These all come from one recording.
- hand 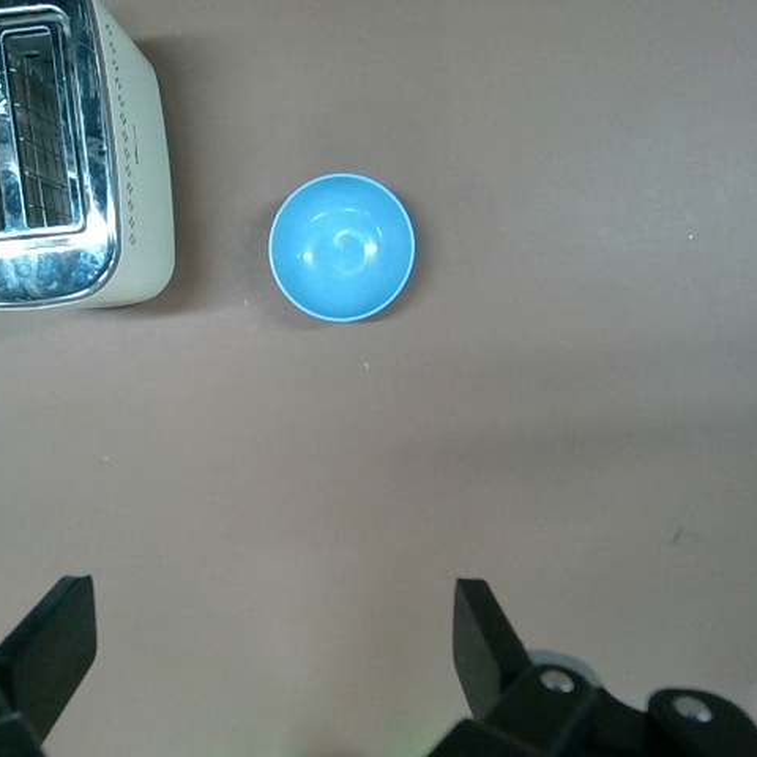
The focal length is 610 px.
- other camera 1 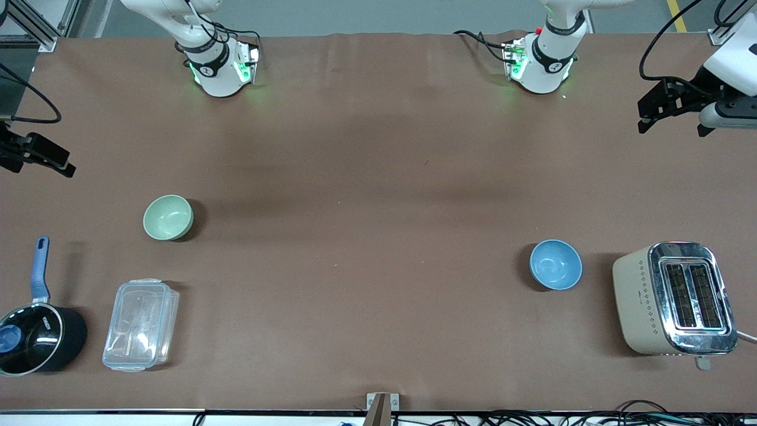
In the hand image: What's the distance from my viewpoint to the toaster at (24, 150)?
Roughly 46.6 cm
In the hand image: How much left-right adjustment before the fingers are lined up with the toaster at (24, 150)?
Left by 21.1 cm
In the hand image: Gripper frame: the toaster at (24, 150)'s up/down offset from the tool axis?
Up by 21.5 cm
